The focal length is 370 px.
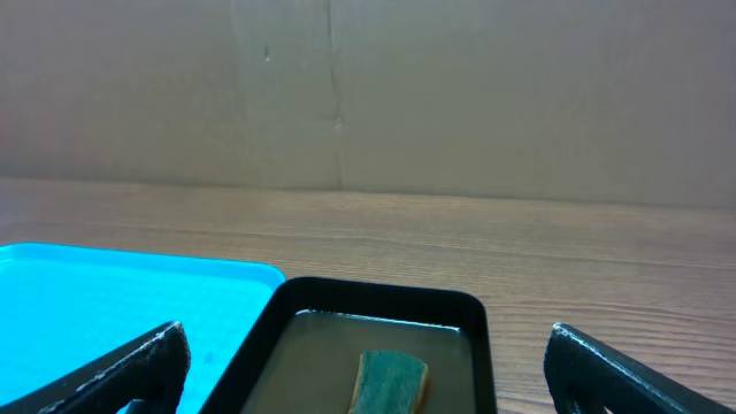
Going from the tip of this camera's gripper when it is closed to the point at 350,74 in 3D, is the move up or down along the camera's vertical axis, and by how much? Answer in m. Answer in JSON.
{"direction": "up", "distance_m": 0.234}

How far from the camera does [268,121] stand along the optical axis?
2.047 feet

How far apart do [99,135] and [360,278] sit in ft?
1.98

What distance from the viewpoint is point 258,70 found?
588mm

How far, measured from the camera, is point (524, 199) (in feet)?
1.99

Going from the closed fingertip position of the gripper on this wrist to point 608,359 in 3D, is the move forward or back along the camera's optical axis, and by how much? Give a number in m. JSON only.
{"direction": "back", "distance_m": 0.023}

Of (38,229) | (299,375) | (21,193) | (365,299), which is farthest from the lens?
(21,193)

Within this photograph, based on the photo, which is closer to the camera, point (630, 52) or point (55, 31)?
point (630, 52)

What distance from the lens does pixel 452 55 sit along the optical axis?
0.53 m

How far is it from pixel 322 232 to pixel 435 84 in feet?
0.90

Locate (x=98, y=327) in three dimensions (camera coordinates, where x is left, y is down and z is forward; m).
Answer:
(0.260, 0.119, 0.360)

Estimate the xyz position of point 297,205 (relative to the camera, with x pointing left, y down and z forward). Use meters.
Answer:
(0.110, -0.001, 0.612)

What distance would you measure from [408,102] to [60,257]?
20.41 inches

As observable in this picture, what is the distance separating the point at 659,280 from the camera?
0.41 meters

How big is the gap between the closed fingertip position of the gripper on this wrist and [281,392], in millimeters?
234

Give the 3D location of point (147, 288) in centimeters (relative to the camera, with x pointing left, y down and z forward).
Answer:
(24.4, 9.3, 41.6)

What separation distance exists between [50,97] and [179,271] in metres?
0.51

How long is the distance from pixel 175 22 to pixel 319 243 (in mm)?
415

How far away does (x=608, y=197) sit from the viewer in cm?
58.2

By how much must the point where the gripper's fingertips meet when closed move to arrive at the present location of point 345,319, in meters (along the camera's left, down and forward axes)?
(0.018, 0.075, 0.266)

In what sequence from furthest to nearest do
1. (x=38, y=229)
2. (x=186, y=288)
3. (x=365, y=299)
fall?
(x=38, y=229) → (x=186, y=288) → (x=365, y=299)

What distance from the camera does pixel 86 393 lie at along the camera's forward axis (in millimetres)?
62

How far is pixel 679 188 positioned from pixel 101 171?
101.4 centimetres

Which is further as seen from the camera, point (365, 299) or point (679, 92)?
point (679, 92)

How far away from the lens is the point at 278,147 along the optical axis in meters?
0.64

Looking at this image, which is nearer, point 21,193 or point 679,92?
point 679,92

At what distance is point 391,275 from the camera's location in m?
0.43
